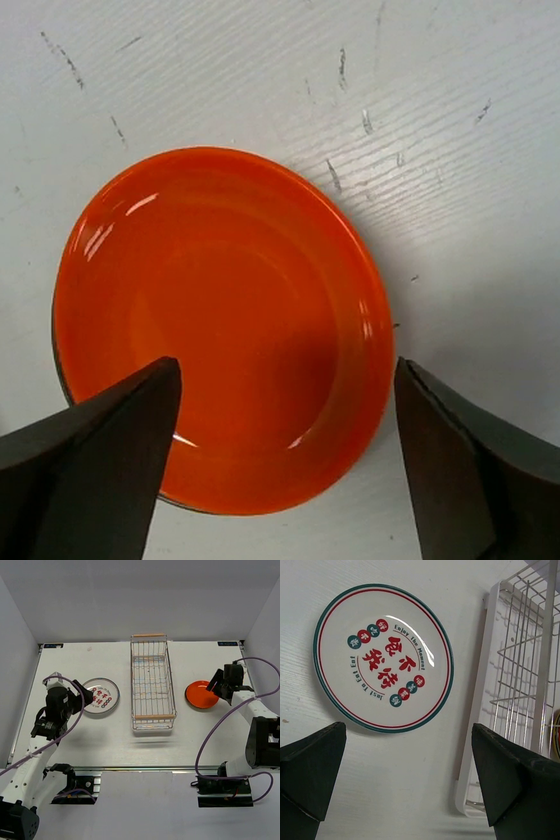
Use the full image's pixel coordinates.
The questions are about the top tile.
> Is my end effector aligned on the orange-red plate seen at (224, 321) inside 2.2 centimetres? Answer yes or no.
No.
> Going 2 centimetres along the direction the fingers point: short of the orange-red plate seen at (224, 321) still? Answer yes or no.
Yes.
